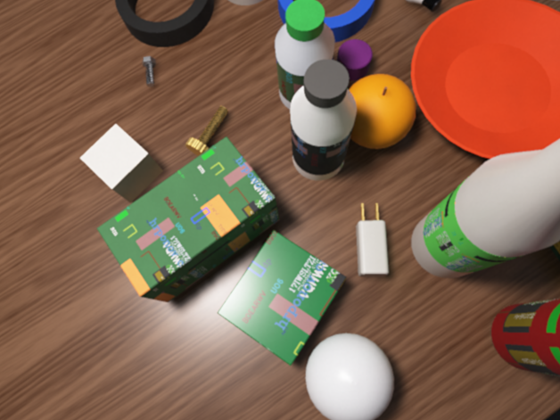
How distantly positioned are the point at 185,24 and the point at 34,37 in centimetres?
18.2

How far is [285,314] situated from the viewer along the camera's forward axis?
0.355m

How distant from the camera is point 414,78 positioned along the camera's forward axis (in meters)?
0.413

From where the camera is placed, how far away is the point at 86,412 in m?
0.369

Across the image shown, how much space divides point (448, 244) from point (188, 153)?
0.833 ft

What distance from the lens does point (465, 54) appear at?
440mm

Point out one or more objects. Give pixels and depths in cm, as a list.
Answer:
- ball (350, 379): 30.6 cm
- bolt (149, 70): 44.7 cm
- plate (506, 76): 43.2 cm
- cylinder (355, 58): 42.4 cm

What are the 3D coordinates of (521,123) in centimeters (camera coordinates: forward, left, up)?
(41.8, -22.6, 8.1)

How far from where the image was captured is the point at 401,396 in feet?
1.190

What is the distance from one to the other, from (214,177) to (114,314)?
163 millimetres

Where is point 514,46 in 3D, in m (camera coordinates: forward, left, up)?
(0.440, -0.231, 0.161)

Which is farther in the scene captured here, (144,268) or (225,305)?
(225,305)

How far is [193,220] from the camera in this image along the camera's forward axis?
335mm

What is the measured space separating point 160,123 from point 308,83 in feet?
0.673

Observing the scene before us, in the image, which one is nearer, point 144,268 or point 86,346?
point 144,268

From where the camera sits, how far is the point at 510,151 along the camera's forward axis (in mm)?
397

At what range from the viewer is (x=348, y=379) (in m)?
0.306

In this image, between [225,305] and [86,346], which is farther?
[86,346]
